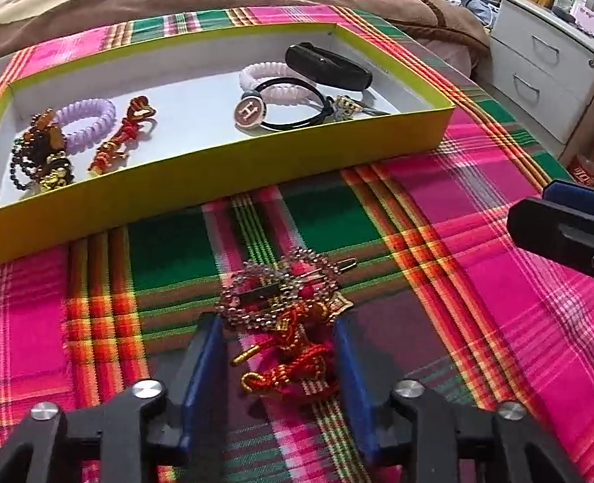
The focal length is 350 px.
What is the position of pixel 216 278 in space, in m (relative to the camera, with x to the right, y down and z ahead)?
(-0.033, 0.015, 0.140)

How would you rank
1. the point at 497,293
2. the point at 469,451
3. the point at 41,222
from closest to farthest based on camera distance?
the point at 469,451 < the point at 41,222 < the point at 497,293

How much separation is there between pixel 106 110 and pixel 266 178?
0.399 ft

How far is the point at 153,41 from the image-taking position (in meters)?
0.215

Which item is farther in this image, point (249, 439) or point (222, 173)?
point (222, 173)

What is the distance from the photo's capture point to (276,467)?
9.8 cm

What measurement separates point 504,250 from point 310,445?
0.459 ft

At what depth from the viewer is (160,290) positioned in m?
0.133

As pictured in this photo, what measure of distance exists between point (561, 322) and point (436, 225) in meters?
0.088

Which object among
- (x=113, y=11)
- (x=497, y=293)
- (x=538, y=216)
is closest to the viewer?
(x=538, y=216)

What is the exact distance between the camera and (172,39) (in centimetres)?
22.1

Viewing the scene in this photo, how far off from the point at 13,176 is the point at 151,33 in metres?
0.253

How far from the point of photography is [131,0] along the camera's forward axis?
1.859ft

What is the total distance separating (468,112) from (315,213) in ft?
0.611

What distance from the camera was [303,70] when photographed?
0.744ft

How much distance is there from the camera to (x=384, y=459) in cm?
6.5

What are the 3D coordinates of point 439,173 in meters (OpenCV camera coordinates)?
(0.087, -0.041, 0.200)

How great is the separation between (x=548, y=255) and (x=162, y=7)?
76.2 centimetres

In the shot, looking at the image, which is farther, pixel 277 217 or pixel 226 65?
pixel 226 65

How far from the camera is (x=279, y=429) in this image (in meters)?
0.106

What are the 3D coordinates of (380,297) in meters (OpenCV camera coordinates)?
(0.035, 0.024, 0.144)

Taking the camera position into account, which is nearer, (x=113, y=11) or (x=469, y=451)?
(x=469, y=451)

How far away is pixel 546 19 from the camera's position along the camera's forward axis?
2.084ft
